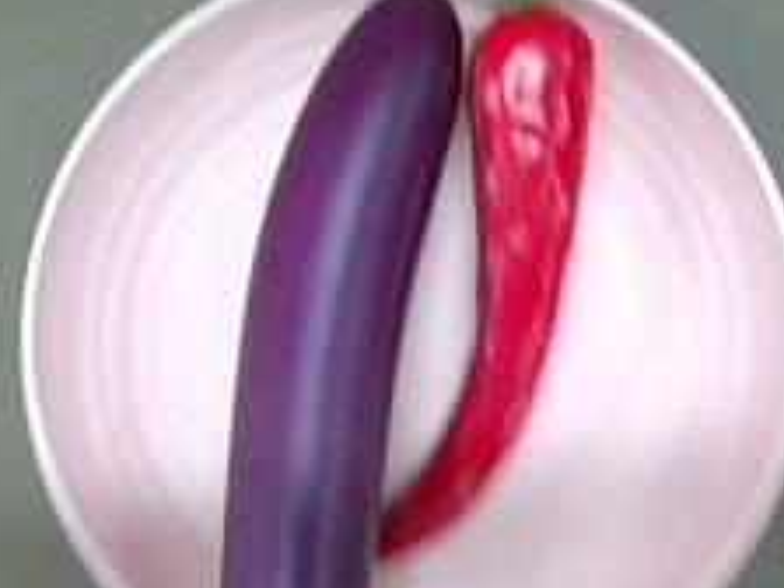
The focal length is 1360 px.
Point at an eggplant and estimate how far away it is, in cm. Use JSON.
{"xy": [327, 421], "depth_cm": 31.7}
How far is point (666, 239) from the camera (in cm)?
34.7
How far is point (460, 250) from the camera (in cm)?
35.1
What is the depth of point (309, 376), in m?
0.32
